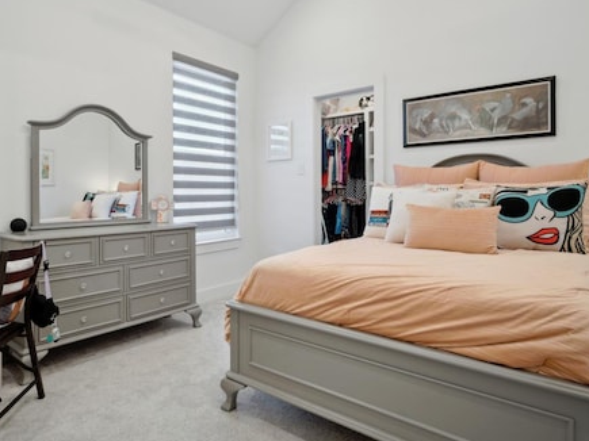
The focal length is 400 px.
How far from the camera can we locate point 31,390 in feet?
6.85

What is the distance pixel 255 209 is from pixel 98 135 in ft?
6.55

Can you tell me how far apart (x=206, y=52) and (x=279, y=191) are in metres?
1.62

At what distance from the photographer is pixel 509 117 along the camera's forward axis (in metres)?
3.16

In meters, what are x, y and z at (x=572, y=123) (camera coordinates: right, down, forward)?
(1.92, -0.69, 2.99)

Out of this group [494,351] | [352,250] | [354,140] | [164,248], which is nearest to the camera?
[494,351]

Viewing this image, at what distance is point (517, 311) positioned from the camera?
1384 millimetres

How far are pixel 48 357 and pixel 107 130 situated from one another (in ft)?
5.57

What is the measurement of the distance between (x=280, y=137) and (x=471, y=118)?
1828mm

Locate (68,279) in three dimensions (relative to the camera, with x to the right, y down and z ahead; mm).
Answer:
(-1441, 374, 2385)

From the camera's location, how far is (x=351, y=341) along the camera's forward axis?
1.68m

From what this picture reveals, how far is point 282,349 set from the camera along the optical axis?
189cm

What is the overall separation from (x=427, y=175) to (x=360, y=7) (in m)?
1.77

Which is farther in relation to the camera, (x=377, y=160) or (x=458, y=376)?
(x=377, y=160)

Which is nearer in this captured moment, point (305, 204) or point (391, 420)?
point (391, 420)

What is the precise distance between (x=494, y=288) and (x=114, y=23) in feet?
10.6

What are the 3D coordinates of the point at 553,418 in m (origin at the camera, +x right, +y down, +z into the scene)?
(0.76, 0.59, 1.32)

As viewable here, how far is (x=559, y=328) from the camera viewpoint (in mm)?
1309

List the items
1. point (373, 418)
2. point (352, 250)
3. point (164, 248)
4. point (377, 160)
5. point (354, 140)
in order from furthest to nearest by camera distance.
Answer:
point (354, 140) → point (377, 160) → point (164, 248) → point (352, 250) → point (373, 418)

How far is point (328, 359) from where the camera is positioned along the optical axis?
69.3 inches

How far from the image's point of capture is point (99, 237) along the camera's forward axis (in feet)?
8.33

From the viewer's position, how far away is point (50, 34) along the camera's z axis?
260 cm

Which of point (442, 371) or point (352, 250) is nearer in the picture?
point (442, 371)
